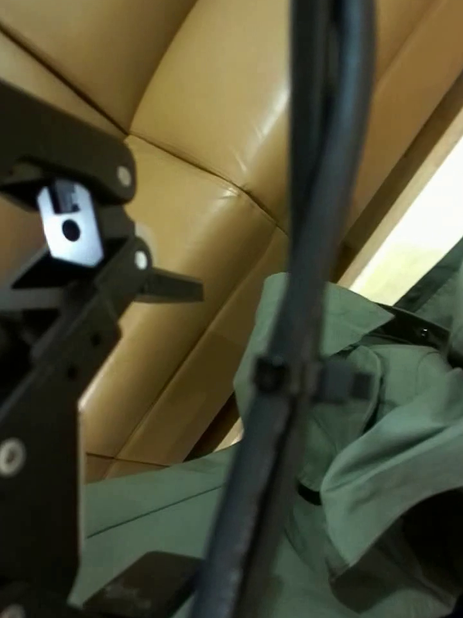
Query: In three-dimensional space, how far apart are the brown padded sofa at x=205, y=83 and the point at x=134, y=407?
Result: 66.6 cm
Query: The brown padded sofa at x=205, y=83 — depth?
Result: 98.6 cm
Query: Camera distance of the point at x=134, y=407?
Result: 93.6 cm
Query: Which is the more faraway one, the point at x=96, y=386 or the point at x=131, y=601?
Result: The point at x=96, y=386
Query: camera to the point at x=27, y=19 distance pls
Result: 95.8 cm
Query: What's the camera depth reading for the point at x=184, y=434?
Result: 107.3 cm
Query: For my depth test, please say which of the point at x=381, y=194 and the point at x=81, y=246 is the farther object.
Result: The point at x=381, y=194
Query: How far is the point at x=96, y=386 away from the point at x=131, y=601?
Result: 79.8 cm
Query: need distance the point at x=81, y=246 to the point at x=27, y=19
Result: 106.4 cm
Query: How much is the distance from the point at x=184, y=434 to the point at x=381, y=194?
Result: 72.4 cm
